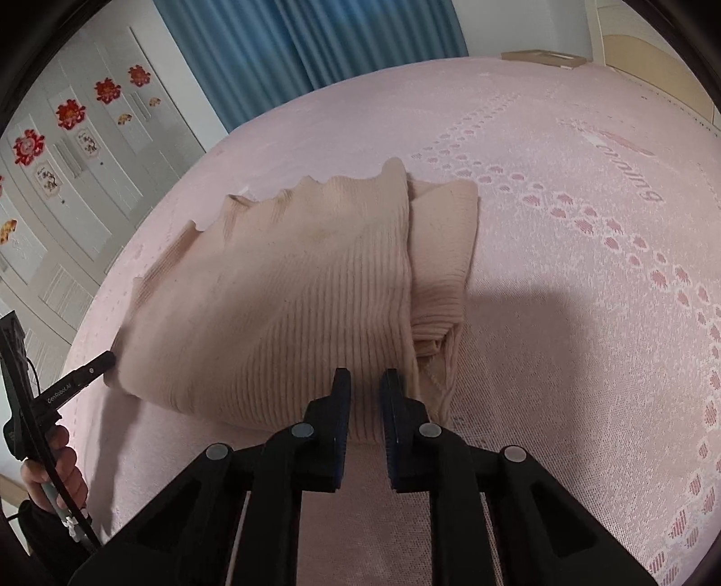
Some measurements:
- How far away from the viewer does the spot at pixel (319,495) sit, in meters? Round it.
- 0.12 m
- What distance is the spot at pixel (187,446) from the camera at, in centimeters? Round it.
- 15 cm
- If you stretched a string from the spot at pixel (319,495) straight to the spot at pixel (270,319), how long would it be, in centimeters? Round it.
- 11 cm
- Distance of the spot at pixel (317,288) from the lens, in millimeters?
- 163 mm
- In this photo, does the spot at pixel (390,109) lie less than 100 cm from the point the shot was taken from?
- Yes
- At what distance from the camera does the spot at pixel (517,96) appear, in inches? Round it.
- 15 in
